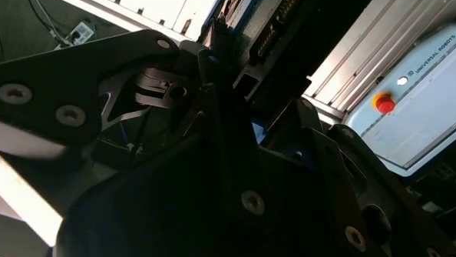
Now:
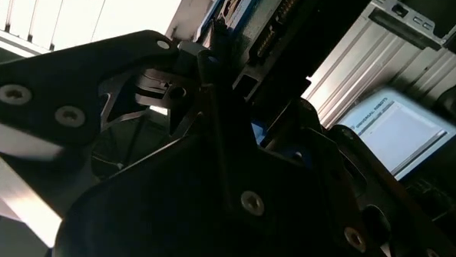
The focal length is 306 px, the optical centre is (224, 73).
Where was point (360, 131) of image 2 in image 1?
[419, 78]
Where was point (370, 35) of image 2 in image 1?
out of view
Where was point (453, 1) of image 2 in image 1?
out of view
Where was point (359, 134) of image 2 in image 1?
[418, 81]
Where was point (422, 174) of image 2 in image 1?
[444, 159]
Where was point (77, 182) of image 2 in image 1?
on the gripper
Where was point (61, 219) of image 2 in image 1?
on the gripper
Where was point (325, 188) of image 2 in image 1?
on the gripper
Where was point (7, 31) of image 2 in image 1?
out of view
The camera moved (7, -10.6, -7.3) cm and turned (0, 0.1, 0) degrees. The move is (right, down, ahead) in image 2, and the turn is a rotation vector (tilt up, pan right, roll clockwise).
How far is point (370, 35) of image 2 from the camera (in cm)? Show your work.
In image 1: out of view, so can't triangulate
Depth by eye ≈ 54.0 cm
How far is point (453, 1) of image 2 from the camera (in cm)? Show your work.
In image 1: out of view, so can't triangulate
Depth by eye ≈ 37.7 cm
